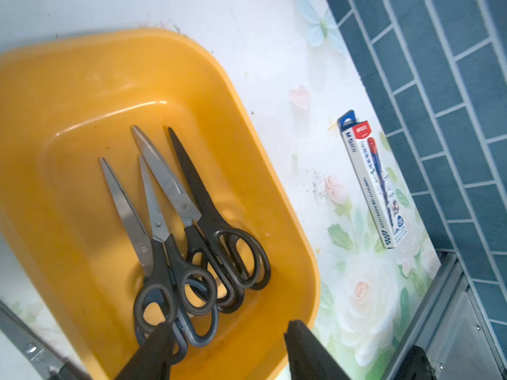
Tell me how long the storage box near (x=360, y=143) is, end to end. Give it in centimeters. It's 20.3 cm long.
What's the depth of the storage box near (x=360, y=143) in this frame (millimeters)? The camera is 304 mm from the storage box near (x=360, y=143).
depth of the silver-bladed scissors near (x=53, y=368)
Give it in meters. Its depth is about 0.151 m.
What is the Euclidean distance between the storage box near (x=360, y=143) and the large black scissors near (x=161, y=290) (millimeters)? Close to 312 mm.
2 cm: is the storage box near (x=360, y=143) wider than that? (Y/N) Y
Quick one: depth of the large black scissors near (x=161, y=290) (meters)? Looks like 0.160 m.
